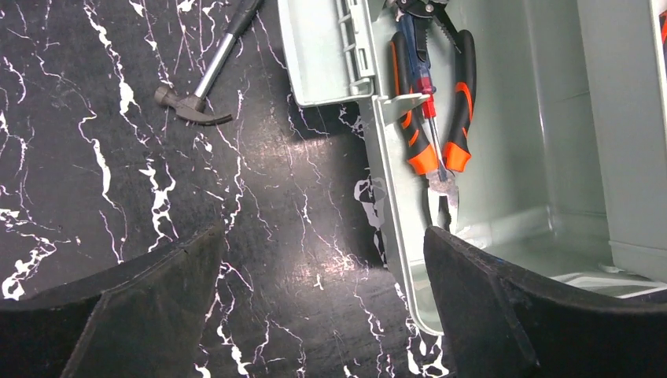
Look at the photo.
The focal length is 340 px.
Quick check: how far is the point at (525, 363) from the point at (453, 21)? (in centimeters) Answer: 35.4 centimeters
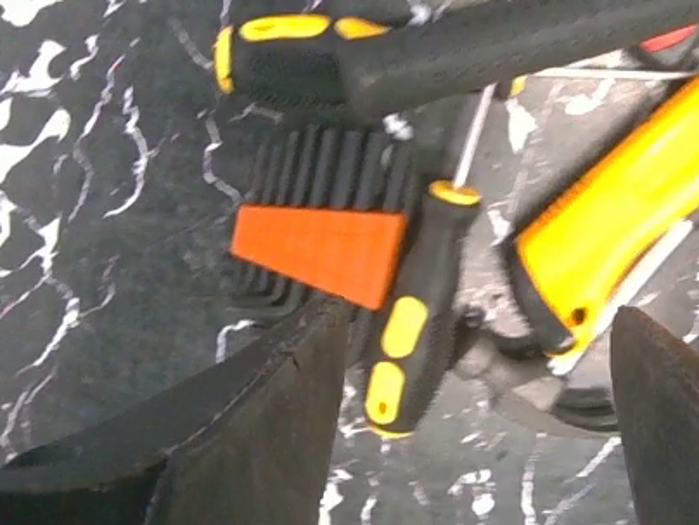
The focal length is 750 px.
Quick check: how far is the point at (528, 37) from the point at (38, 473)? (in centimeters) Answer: 15.2 centimeters
